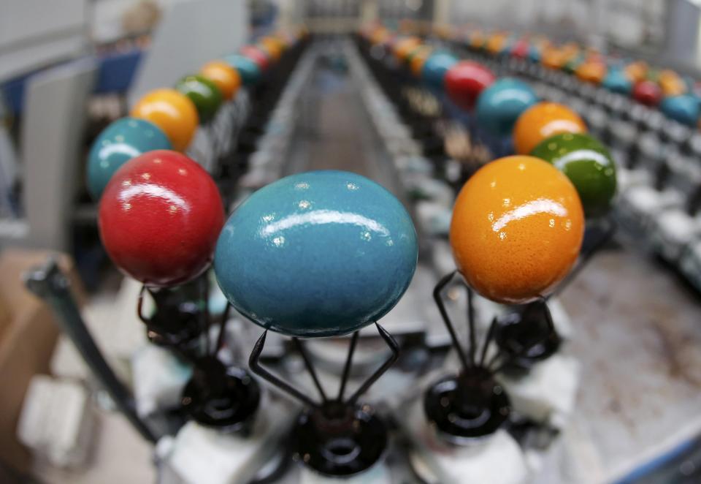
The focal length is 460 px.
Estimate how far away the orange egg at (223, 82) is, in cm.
35.6
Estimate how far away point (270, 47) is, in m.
0.739
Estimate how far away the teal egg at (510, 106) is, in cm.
25.7
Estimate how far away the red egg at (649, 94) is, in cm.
49.4
